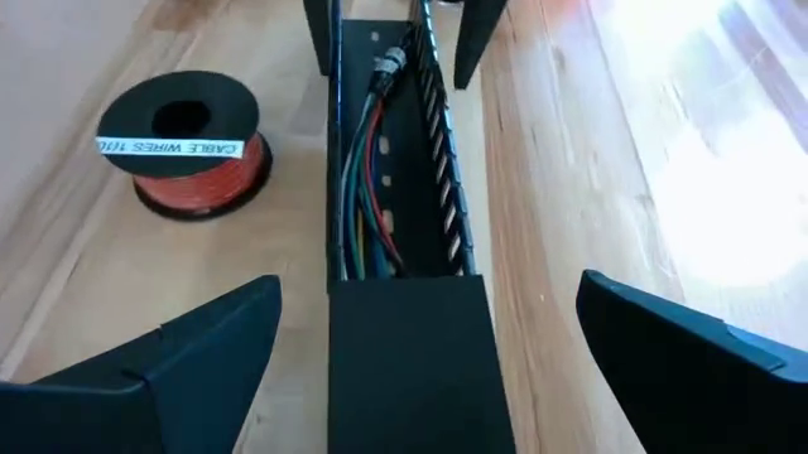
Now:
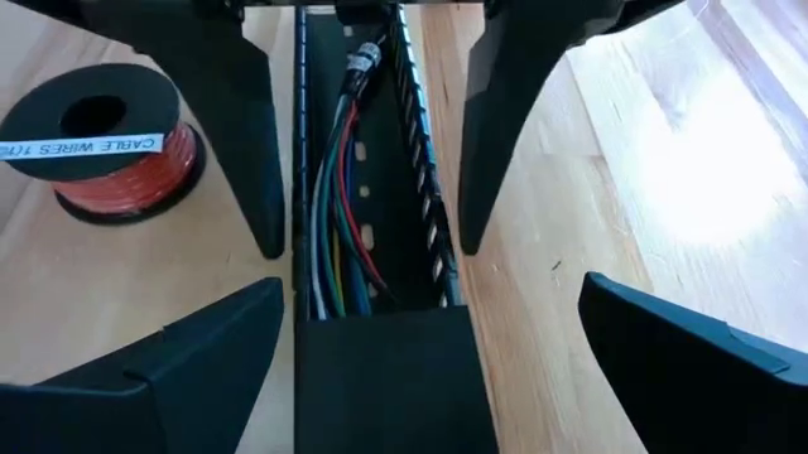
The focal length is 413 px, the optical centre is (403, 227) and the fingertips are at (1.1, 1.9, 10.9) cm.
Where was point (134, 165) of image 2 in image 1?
[214, 168]
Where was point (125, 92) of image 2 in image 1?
[211, 99]
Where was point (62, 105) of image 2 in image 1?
[154, 107]
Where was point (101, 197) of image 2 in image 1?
[178, 194]
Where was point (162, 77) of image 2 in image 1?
[243, 87]
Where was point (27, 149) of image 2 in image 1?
[122, 145]
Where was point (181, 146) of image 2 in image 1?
[254, 155]
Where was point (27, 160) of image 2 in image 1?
[121, 156]
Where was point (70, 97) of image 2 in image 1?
[161, 100]
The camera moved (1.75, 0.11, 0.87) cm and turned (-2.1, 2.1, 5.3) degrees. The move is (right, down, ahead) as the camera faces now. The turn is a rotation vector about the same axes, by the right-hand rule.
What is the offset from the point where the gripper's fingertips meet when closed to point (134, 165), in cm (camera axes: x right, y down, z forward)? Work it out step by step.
Same point in image 1: (214, 168)
Lens distortion: small
Without the rotation = (214, 168) rotated by (2.1, -2.1, -5.3) degrees = (189, 170)
Disparity in x = 189 - 134 = 55 px
Pixels from centre = 189 - 403 = -214 px
Depth = (focal length * move right - pixels from centre * move ahead) / disparity = (413 * 1.75 - (-214) * 0.87) / 55 = (722.75 - (-186.18)) / 55 = 908.93 / 55 = 16.5 cm
Right of the camera: about -10.9 cm
Down from the camera: about -2.5 cm
Offset = (right, down, depth) - fingertips = (-10.9, -2.5, 16.5) - (1.1, 1.9, 10.9) = (-12.0, -4.4, 5.6) cm
Between the fingers? no
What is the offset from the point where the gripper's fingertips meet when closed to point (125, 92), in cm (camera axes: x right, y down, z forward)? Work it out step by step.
Same point in image 1: (211, 99)
Lens distortion: small
Without the rotation = (211, 99) rotated by (2.1, -2.1, -5.3) degrees = (178, 99)
Disparity in x = 178 - 125 = 53 px
Pixels from centre = 178 - 403 = -225 px
Depth = (focal length * move right - pixels from centre * move ahead) / disparity = (413 * 1.75 - (-225) * 0.87) / 53 = (722.75 - (-195.75)) / 53 = 918.5 / 53 = 17.3 cm
Right of the camera: about -11.8 cm
Down from the camera: about -5.8 cm
Offset = (right, down, depth) - fingertips = (-11.8, -5.8, 17.3) - (1.1, 1.9, 10.9) = (-12.9, -7.7, 6.4) cm
Between the fingers? no
